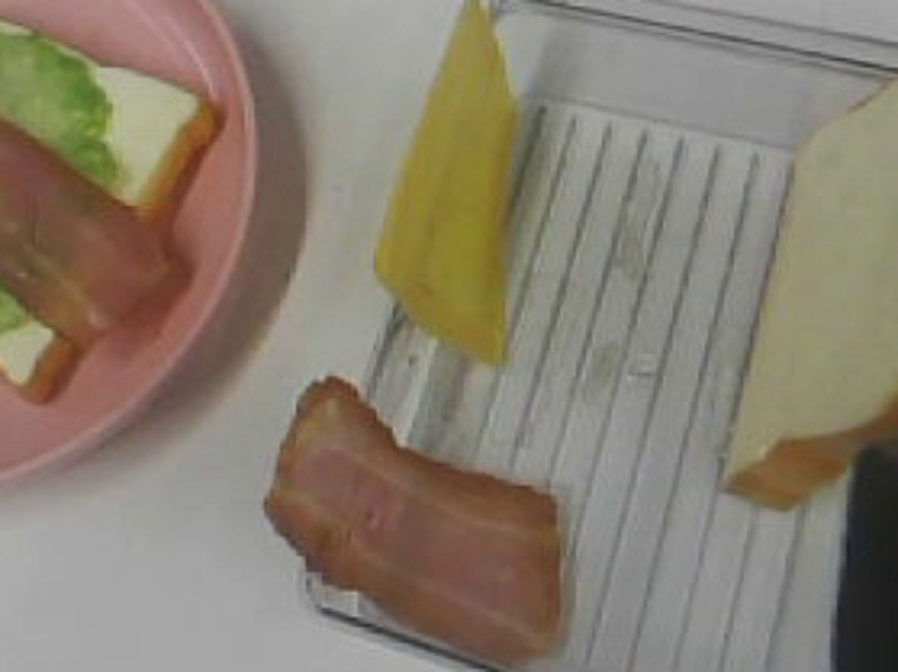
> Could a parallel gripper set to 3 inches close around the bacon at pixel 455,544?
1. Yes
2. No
1. Yes
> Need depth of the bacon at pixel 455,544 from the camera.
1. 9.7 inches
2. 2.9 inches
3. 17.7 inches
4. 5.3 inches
3. 17.7 inches
